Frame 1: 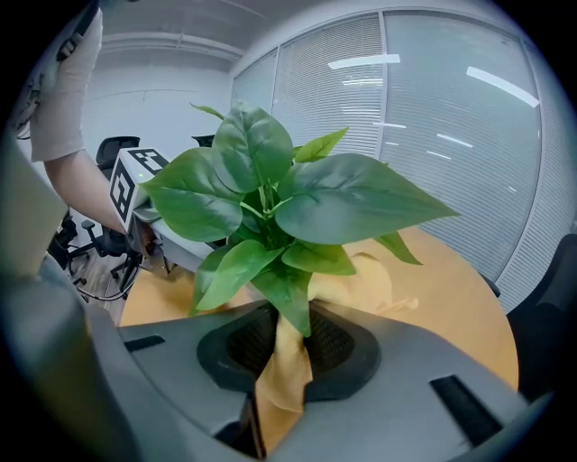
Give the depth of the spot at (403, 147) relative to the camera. 0.598 metres.
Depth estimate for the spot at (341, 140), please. 0.843 metres.
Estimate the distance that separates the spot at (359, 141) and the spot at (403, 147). 0.288 metres.
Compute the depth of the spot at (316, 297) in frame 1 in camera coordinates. 0.096 metres.
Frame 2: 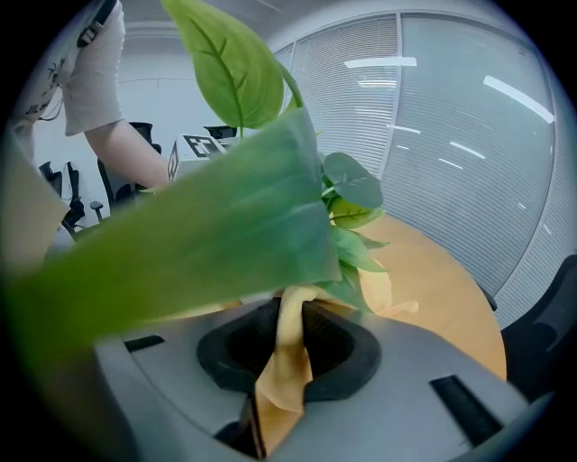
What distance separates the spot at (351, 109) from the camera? 0.744 metres.
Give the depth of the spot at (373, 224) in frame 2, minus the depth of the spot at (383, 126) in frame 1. -0.130 metres.
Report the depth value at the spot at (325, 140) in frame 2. 0.971 metres.
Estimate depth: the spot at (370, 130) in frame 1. 0.693 metres.
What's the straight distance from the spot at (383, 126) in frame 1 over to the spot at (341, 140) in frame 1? 0.304 metres.
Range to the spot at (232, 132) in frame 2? 1.032 metres.
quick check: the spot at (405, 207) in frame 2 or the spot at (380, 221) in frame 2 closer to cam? The spot at (380, 221) in frame 2.
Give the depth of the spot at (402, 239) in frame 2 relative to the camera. 0.415 metres.
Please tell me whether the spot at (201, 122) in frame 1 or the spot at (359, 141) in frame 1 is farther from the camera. The spot at (201, 122) in frame 1.
